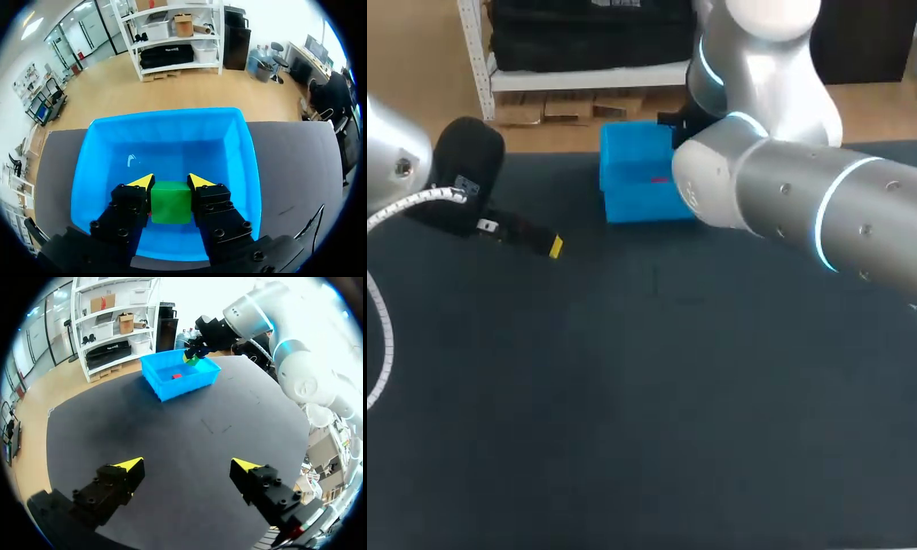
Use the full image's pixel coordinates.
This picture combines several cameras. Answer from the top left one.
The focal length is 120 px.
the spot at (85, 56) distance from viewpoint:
225.0 centimeters
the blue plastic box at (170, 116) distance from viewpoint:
14.8 centimeters
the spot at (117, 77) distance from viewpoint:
175.4 centimeters
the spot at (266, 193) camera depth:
13.3 centimeters
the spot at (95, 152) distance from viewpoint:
16.5 centimeters
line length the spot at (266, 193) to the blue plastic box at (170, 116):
19.2 centimeters
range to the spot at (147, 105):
128.5 centimeters
